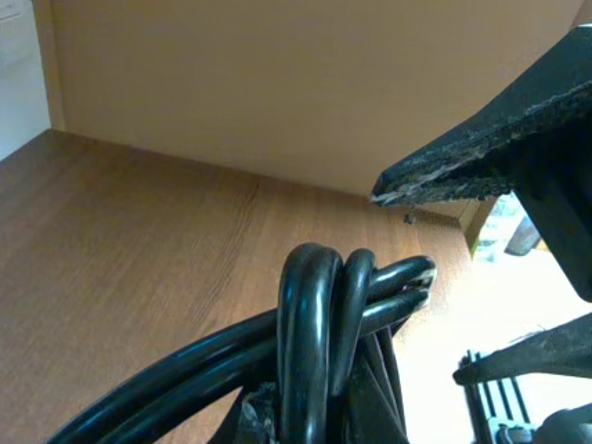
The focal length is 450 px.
farther from viewpoint the spot at (237,318) vs the spot at (44,428) ... the spot at (237,318)
the spot at (251,80) depth estimate ... 0.777 m
camera-to-spot at (38,256) distance ... 0.602 m
the spot at (273,430)–the spot at (251,80) distance ... 0.765 m
distance camera to the spot at (374,180) ... 0.841 m
which farther the spot at (273,430) or the spot at (33,282) ... the spot at (33,282)
the spot at (38,256)–the spot at (33,282) distance ... 0.049 m
distance the spot at (44,428) to the spot at (237,318) ... 0.226 m
